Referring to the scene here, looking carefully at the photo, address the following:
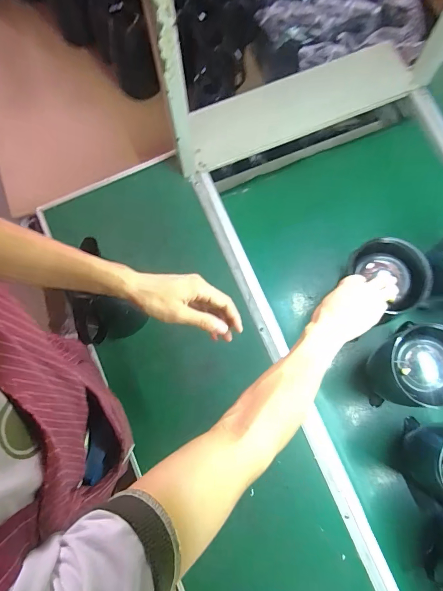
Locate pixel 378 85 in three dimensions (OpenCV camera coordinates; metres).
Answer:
(0.353, -0.456, 0.872)

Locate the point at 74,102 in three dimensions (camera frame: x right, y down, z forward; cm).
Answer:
(-44.9, -57.3, 121.2)

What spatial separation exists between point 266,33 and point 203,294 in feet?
2.900

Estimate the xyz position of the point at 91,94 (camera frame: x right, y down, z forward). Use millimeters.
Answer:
(-391, -591, 1201)

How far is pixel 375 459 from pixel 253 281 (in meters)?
0.444

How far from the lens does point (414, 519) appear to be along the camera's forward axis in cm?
61.6

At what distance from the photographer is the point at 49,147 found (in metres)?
1.243

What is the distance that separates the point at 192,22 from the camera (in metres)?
1.028

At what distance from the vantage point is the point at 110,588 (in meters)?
0.185

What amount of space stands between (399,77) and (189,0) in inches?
21.50

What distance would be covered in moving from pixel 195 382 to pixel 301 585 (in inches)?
16.79

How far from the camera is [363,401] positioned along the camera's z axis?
2.260 ft

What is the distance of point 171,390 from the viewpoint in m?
0.713

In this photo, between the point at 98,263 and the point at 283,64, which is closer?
the point at 98,263

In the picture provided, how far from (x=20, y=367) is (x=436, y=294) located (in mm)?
666

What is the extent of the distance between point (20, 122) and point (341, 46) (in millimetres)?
963

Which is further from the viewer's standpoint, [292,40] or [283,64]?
[283,64]

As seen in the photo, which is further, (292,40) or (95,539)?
(292,40)

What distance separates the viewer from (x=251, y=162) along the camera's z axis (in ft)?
3.339

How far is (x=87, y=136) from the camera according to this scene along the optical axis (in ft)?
4.017

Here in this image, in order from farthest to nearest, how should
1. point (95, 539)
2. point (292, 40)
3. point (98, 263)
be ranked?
1. point (292, 40)
2. point (98, 263)
3. point (95, 539)

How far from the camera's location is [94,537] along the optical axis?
201 mm

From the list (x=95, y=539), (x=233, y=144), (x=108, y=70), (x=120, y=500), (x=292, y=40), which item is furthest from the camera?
(x=108, y=70)
